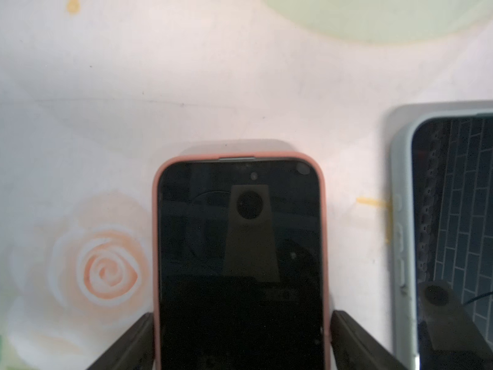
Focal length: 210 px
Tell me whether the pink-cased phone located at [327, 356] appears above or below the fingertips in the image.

below

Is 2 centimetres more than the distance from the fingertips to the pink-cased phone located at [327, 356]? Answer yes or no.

no

